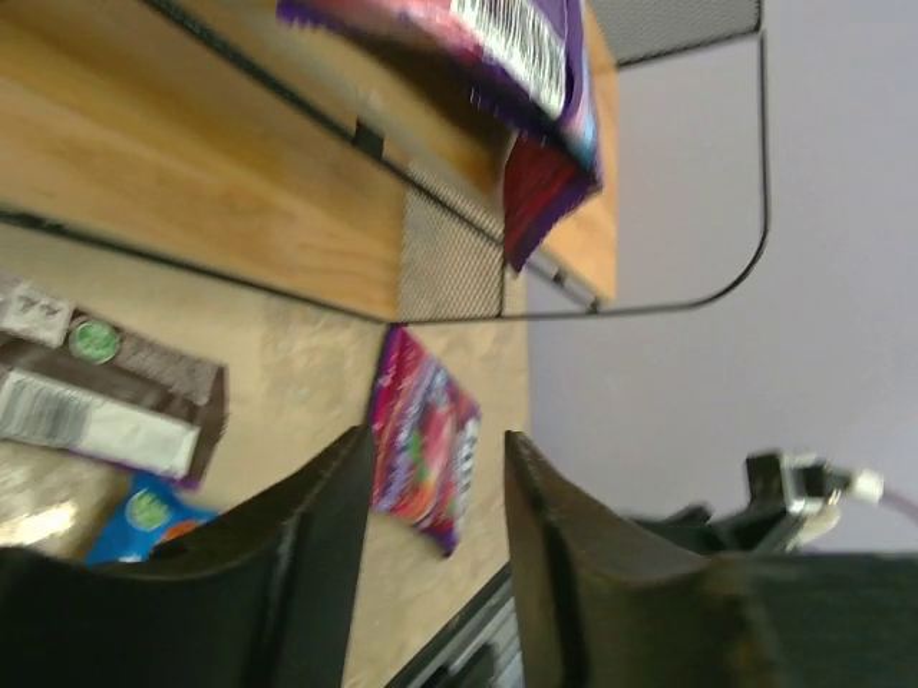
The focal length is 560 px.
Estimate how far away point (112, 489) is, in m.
0.237
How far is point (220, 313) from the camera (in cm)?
28.5
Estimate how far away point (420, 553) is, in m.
0.452
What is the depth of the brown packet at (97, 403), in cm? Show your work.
Actual size ≈ 5.3 cm
Edge pixels: (84, 455), (118, 326)
Apparent size = sqrt((118 - 84)^2 + (455 - 326)^2) = 133 px
Distance from the camera = focal length * actual size / apparent size = 560 * 5.3 / 133 = 22.3 cm
